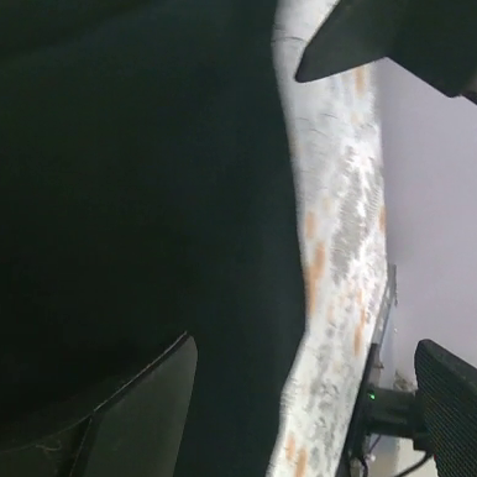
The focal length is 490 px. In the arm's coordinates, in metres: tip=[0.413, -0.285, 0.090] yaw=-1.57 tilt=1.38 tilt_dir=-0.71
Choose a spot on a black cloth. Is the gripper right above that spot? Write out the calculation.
Black cloth: at (105, 174)
Going straight down, the gripper lands at: (143, 338)
Gap right in the image ~ -0.019 m
Gap up in the image ~ 0.052 m
Image right, in the arm's axes = (cos(yaw), sin(yaw)) = (cos(-1.57), sin(-1.57)) = (0.001, -1.000)
Image up, in the arm's axes = (-sin(yaw), cos(yaw)) = (1.000, 0.001)
Move = gap right * image right + gap up * image up = -0.019 * (0.001, -1.000) + 0.052 * (1.000, 0.001) = (0.052, 0.019) m
Target = tip + move = (0.413, -0.285) + (0.052, 0.019) = (0.465, -0.266) m
Distance to move = sqrt(0.052**2 + 0.019**2) = 0.055 m
Lined up (within 0.02 m)? 0.055 >= 0.02, so no
